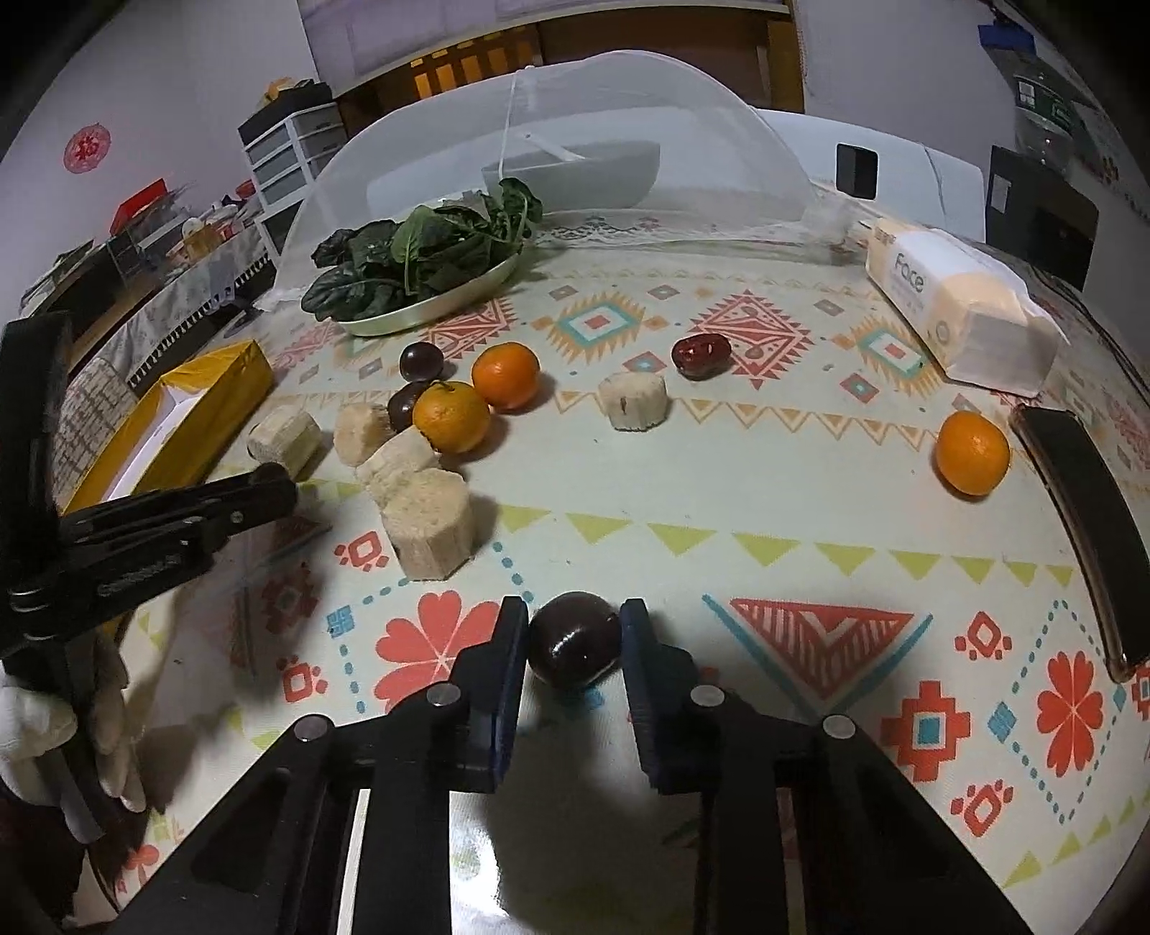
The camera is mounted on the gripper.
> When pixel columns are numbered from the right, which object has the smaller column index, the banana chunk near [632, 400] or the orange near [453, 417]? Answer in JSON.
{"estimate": "the banana chunk"}
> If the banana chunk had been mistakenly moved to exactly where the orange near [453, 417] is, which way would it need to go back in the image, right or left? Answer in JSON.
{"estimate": "right"}
